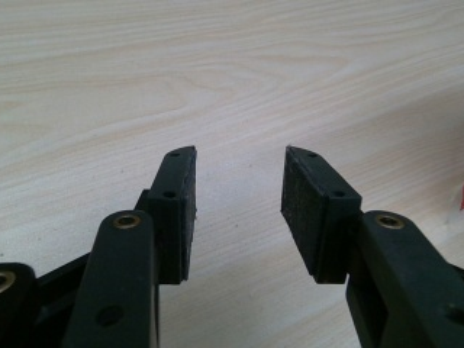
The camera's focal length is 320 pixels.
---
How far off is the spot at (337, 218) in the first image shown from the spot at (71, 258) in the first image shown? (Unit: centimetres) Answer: 10.7
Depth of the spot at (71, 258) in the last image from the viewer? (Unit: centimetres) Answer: 12.8
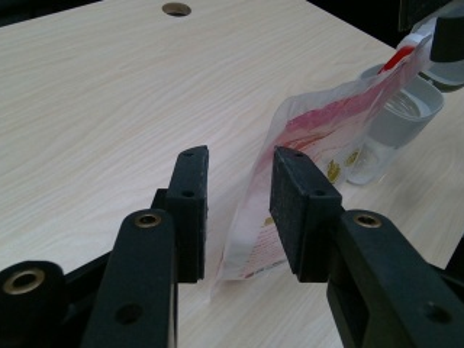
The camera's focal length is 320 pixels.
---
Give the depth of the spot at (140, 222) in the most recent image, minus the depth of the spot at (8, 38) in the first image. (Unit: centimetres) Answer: -11.0
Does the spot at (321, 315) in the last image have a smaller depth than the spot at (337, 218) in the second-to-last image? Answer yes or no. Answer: no
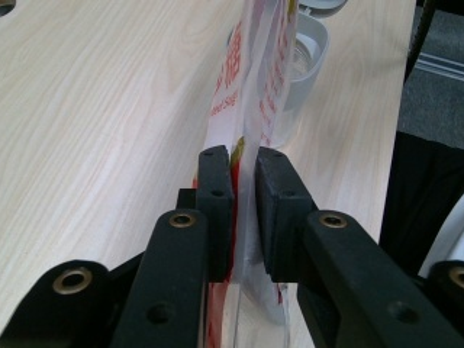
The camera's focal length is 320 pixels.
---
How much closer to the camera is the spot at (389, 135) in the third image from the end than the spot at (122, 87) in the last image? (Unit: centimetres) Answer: 15.0
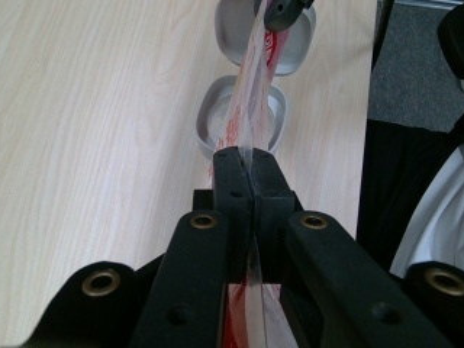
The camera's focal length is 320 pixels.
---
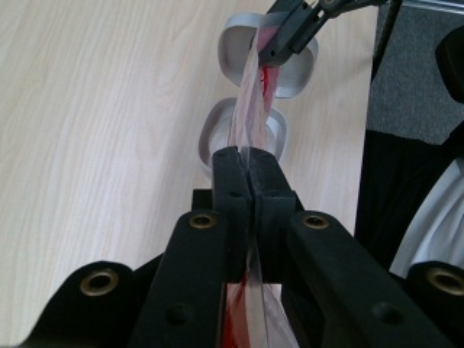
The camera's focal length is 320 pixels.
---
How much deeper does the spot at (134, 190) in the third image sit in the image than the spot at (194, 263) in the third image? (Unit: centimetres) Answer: 23.5
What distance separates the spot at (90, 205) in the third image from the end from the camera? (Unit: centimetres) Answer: 28.7
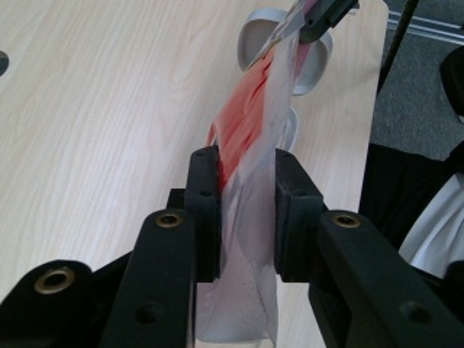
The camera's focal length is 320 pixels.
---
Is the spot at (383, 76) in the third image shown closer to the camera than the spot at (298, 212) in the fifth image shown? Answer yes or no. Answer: no
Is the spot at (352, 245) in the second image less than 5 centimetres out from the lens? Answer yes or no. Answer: no
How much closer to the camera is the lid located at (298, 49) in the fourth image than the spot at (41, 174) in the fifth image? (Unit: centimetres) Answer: 12.0
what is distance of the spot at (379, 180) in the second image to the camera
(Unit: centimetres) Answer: 36.8
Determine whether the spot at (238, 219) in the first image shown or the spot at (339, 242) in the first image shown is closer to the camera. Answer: spot at (339, 242) in the first image shown
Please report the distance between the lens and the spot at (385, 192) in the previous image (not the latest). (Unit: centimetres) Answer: 43.5
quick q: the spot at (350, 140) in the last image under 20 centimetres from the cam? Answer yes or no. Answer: no
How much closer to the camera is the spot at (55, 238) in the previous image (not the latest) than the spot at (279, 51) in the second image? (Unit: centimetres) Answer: 14.4
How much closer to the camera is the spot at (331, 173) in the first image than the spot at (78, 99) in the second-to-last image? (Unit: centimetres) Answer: 30.1
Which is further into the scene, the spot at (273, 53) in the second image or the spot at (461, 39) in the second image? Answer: spot at (273, 53) in the second image
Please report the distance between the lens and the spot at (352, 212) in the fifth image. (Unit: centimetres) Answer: 36.0
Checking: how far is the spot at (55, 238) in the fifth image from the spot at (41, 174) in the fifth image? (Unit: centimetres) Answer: 8.0
